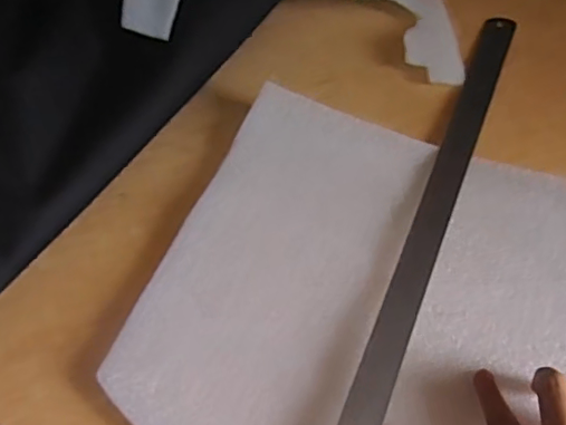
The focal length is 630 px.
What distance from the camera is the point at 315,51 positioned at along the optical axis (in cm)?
58.1

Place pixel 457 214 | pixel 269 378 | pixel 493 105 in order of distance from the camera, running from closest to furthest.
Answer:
pixel 269 378, pixel 457 214, pixel 493 105

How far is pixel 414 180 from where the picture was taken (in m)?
0.498

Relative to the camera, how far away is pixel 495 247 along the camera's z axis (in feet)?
1.501

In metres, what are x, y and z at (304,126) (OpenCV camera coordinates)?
(0.018, -0.071, 0.526)

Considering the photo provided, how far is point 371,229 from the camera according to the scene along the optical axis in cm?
48.1

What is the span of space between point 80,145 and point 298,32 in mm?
224

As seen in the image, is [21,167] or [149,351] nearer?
[149,351]

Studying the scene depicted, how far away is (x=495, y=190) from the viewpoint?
481 millimetres

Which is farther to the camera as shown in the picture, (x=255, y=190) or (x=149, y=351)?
(x=255, y=190)

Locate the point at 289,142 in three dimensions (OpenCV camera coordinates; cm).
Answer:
(0.6, -5.7, 52.0)

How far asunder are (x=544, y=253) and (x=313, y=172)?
18.8cm

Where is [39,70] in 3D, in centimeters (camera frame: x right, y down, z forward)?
(-19.5, -11.3, 52.0)

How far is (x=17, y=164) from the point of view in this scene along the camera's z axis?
1.553 ft

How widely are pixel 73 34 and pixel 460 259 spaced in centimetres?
37.8

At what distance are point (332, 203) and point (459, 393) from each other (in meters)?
0.174

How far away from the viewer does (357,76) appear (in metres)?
0.568

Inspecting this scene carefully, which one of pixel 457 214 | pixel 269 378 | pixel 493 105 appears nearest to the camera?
pixel 269 378

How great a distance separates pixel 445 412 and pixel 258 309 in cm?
14.7

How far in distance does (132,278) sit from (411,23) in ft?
1.106

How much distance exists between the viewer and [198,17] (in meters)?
0.559

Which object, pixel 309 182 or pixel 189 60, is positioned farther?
pixel 189 60

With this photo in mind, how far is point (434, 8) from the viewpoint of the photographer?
1.934 feet
